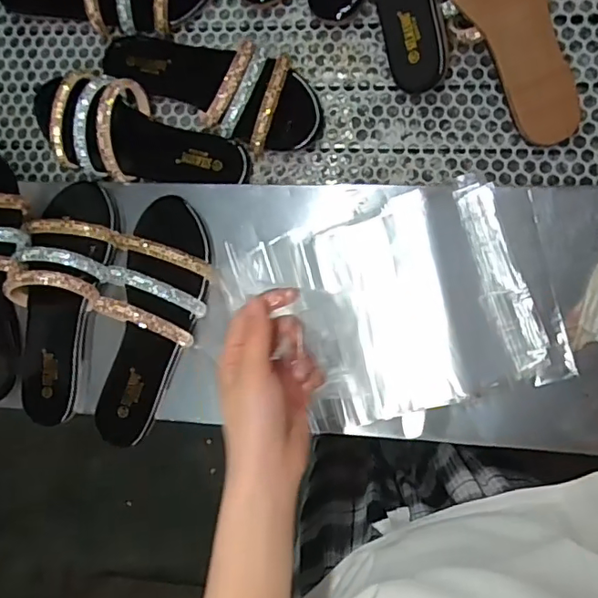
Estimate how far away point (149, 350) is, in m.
0.481
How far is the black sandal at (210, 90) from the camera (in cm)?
55.7
